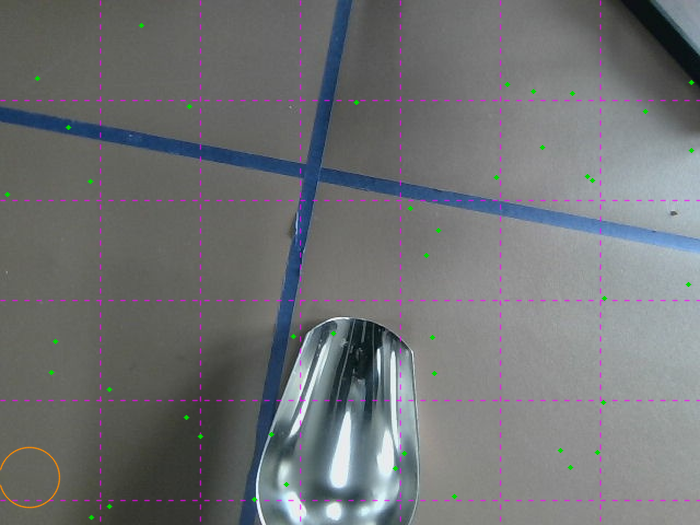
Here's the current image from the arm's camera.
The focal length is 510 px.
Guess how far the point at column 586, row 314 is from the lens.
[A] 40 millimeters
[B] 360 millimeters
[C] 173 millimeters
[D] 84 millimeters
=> [B] 360 millimeters
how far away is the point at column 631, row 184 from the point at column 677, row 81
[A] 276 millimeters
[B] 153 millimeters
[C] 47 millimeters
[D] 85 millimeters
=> [D] 85 millimeters
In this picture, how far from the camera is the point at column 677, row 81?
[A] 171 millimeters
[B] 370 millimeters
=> [B] 370 millimeters
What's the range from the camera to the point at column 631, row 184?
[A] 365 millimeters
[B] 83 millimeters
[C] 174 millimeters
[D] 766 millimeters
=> [A] 365 millimeters
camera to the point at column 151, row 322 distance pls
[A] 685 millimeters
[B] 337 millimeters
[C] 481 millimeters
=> [B] 337 millimeters
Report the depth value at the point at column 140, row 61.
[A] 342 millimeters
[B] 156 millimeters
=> [A] 342 millimeters
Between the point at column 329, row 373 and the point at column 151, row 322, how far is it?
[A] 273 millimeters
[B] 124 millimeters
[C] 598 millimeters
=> [B] 124 millimeters
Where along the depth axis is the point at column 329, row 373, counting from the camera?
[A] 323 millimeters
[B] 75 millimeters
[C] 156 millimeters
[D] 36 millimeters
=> [A] 323 millimeters
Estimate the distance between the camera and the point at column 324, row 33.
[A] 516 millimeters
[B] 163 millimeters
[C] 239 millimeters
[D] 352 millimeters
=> [D] 352 millimeters
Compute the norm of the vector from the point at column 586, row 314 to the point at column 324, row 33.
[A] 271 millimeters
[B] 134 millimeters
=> [A] 271 millimeters
